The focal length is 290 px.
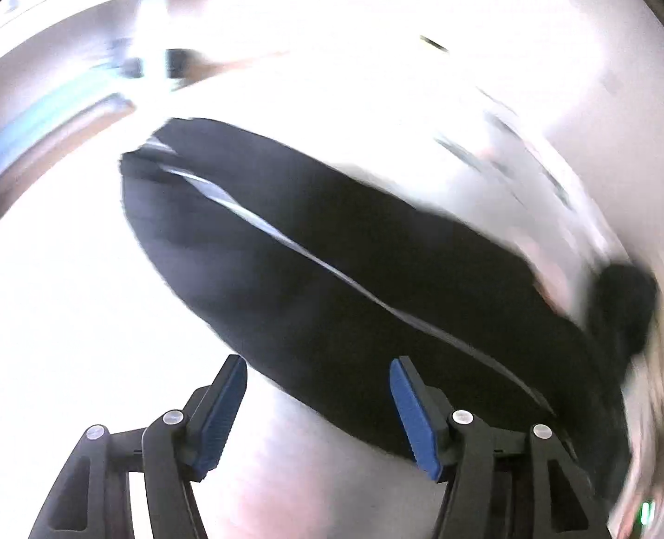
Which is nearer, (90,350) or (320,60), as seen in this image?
(90,350)

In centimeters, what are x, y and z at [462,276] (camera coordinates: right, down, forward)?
(11.4, 0.5, 23.2)

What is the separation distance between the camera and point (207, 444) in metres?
0.063

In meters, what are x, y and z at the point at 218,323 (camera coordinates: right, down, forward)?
(-0.074, 0.035, 0.175)

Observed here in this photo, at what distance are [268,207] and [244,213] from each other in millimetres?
20

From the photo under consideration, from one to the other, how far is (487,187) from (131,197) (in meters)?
0.462

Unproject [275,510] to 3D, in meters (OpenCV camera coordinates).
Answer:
(-0.036, 0.158, 0.136)

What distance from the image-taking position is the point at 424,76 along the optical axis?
58.3cm

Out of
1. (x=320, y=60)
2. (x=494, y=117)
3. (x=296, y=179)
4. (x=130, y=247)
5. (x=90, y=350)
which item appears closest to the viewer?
(x=90, y=350)

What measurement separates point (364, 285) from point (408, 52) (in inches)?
35.27

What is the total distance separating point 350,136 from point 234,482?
36.7cm

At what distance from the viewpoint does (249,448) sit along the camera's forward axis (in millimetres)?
151

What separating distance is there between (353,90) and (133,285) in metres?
0.421

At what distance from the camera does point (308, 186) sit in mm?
236

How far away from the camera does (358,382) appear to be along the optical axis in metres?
0.177

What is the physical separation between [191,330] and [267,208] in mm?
106

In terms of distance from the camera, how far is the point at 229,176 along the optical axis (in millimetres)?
218

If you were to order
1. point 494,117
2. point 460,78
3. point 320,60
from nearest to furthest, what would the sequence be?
point 320,60 < point 494,117 < point 460,78

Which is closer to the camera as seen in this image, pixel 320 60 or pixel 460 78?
pixel 320 60

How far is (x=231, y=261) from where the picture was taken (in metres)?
0.183

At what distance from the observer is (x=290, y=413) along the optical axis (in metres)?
0.169

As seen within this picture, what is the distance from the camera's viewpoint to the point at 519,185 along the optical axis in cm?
45.6

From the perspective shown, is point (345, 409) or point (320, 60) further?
point (320, 60)
